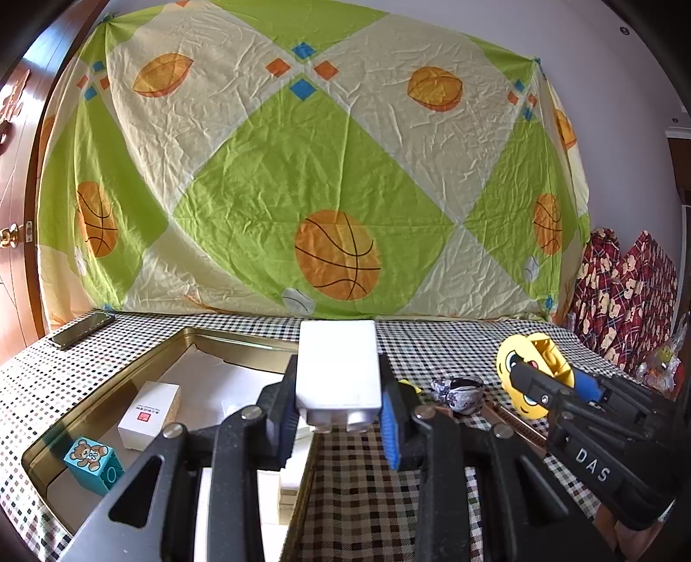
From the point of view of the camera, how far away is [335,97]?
0.374 m

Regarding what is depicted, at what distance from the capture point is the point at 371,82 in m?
0.374

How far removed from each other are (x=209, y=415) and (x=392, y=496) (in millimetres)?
182

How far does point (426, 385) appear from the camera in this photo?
0.314 meters

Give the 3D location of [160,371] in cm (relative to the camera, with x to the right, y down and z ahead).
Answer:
(-20.5, 8.7, 24.8)

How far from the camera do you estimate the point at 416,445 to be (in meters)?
0.067

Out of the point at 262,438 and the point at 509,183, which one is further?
the point at 509,183

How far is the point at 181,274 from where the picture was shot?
437mm

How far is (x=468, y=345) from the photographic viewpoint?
42.9 centimetres

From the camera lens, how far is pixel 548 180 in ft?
1.550

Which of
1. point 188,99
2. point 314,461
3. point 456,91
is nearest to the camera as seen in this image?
point 314,461

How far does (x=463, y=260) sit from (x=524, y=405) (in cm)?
41.3

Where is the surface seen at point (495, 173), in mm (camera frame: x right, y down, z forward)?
(341, -264, 454)

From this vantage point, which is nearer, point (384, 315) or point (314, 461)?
point (314, 461)

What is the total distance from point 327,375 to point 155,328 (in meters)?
0.446

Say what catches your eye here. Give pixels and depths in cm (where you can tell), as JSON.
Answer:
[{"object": "phone", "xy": [82, 331]}, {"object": "small patterned cup", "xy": [460, 394], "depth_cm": 25.0}, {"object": "white block", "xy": [337, 363], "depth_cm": 9.9}, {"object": "gold tin", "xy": [143, 359], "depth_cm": 21.7}, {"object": "teal bear cube", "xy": [93, 463]}, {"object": "yellow block", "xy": [510, 363], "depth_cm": 14.8}]

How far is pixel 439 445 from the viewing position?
0.062 metres

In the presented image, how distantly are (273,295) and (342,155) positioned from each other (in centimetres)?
28.0
